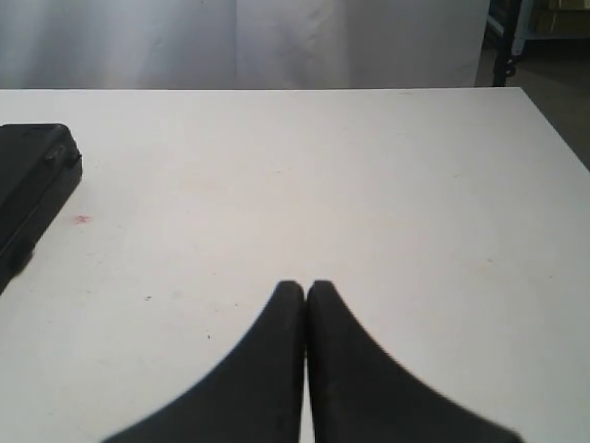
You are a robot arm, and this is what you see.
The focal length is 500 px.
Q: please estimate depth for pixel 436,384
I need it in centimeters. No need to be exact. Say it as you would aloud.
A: thirty-one centimetres
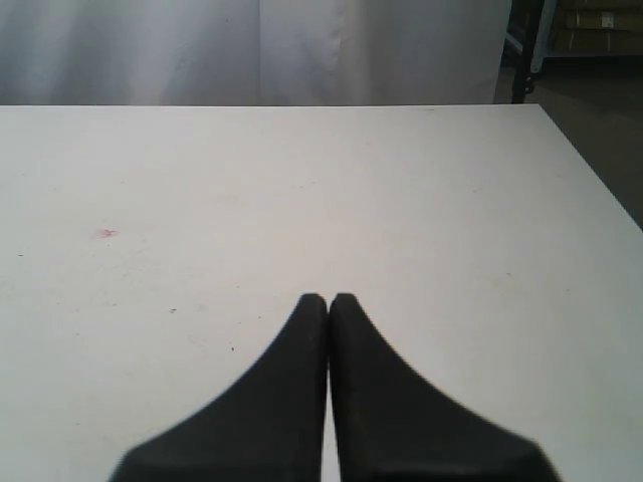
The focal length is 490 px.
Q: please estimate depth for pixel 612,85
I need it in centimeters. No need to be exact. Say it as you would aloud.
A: two hundred eighty centimetres
